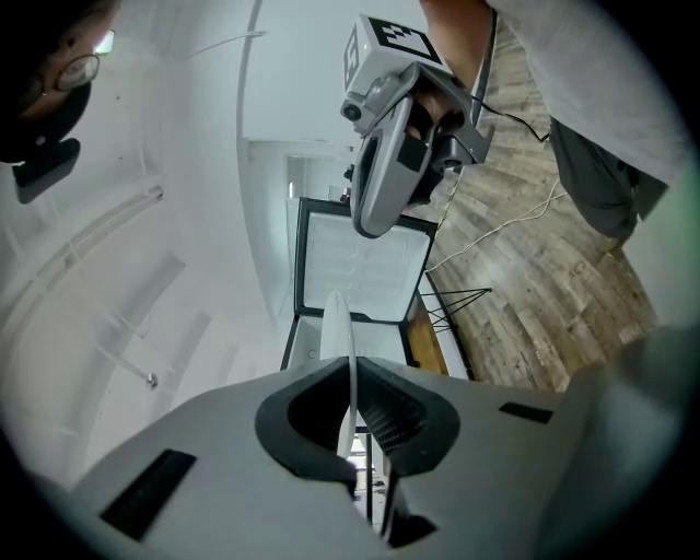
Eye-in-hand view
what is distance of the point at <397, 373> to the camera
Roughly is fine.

approximately 3 inches

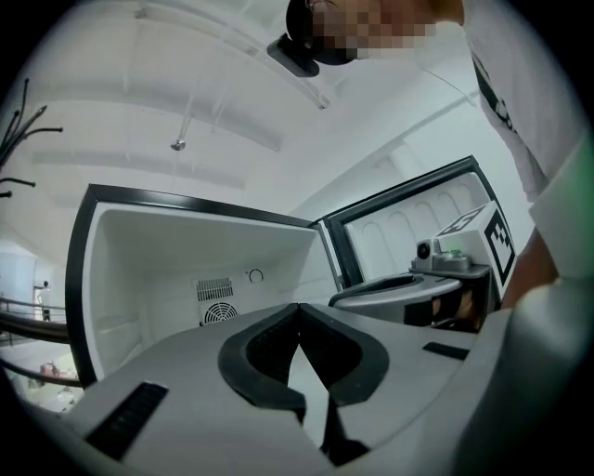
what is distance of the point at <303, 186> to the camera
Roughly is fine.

approximately 110 inches

